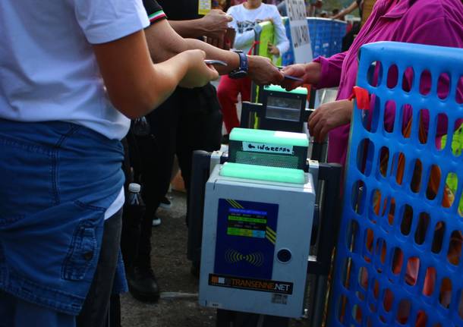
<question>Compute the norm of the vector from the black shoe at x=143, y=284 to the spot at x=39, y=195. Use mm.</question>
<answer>1643mm</answer>
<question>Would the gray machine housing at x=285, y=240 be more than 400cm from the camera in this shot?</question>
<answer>no</answer>
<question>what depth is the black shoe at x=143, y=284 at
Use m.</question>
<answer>3.629m</answer>
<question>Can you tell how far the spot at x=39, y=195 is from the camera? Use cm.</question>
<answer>204.6cm</answer>
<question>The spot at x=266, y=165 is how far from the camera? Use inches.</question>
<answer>102.4in</answer>
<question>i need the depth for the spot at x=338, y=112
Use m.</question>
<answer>2.773m</answer>
